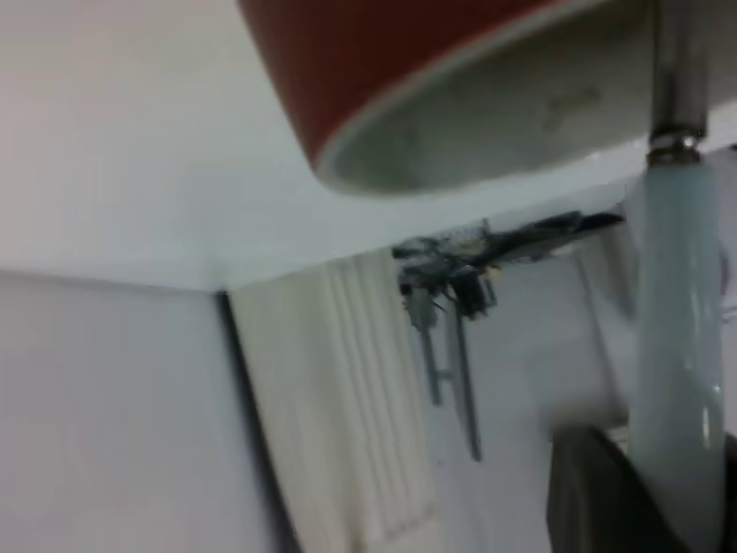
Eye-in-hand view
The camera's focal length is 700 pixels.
The spot at (238, 28) has a depth from the camera of 23.2 centimetres.
How much farther the spot at (160, 416) is than the spot at (89, 38) from the camera: 36.9 centimetres.
From where the picture was taken, the spot at (229, 434) is about 70.9 centimetres away.
The distance from the camera to the spot at (610, 242) is 213.5 centimetres.
Relative to the camera, the spot at (610, 328) sits at a depth of 227.5 centimetres.
